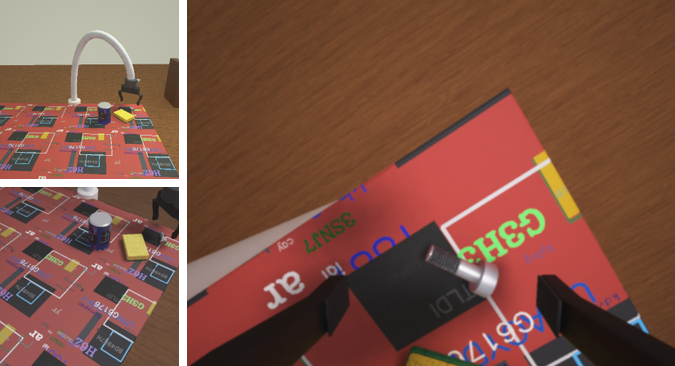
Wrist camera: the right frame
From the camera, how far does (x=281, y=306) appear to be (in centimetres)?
17.3

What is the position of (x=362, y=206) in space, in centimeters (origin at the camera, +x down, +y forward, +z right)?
(1.6, 16.4, -4.8)

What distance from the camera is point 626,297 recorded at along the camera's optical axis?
6.56 inches

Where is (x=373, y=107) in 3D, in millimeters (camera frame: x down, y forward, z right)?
(-273, 845, -209)

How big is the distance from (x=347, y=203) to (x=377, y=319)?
9.2 cm

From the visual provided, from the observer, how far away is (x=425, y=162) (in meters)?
0.159

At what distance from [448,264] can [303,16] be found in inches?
40.08

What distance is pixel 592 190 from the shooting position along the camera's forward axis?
0.859m

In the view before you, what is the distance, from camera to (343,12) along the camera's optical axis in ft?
2.668

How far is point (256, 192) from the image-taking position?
0.888m

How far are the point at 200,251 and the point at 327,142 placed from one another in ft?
2.217

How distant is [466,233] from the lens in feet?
0.538

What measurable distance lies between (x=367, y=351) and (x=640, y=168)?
3.555 feet

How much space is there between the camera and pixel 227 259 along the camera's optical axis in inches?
14.88

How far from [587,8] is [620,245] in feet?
2.836

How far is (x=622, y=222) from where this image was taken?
0.870m

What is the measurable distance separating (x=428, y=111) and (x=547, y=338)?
30.49 inches

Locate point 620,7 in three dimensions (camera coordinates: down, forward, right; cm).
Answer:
(-59.7, 79.1, 64.3)
